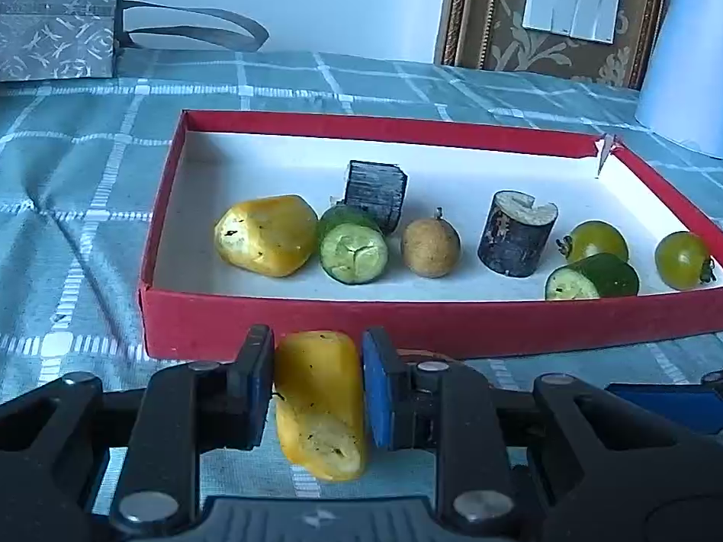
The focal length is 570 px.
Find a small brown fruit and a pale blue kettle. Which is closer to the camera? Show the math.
Small brown fruit: pixel (431, 242), depth ≈ 26.3 cm
Pale blue kettle: pixel (702, 98), depth ≈ 53.6 cm
Comparison: 26.3 < 53.6
Closer: small brown fruit
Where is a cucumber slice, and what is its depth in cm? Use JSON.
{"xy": [596, 277], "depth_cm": 23.3}
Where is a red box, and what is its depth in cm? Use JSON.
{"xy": [198, 322], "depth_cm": 19.8}
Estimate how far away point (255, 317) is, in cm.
19.8
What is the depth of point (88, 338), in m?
0.209
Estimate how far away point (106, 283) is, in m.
0.243
